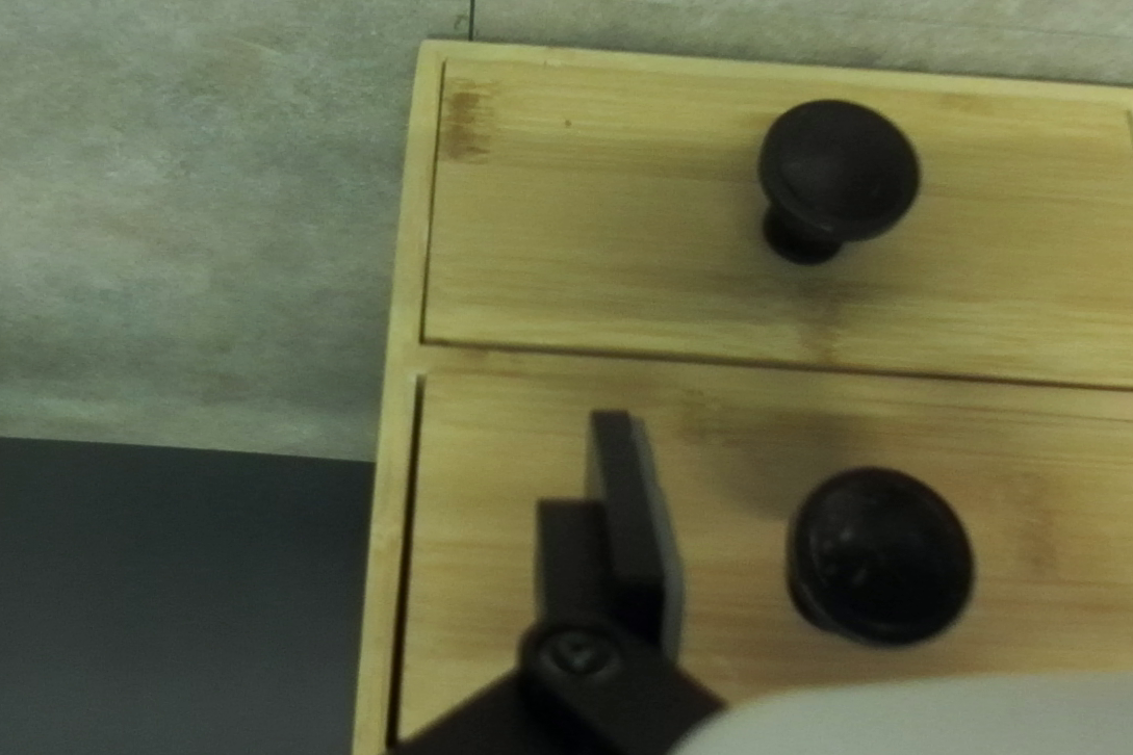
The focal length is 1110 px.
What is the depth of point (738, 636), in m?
0.190
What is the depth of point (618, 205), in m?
0.228
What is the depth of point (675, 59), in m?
0.247
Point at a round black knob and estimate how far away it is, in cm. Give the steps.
Position in the image: (879, 556)
Opposite edges: (792, 526), (972, 588)
Size in the image = √((972 − 792)² + (588 − 526)²) = 190 px
Physical size ≈ 2.9 cm
Distance = focal length × physical size / size in the image = 1110 × 2.9 / 190 = 16.9 cm
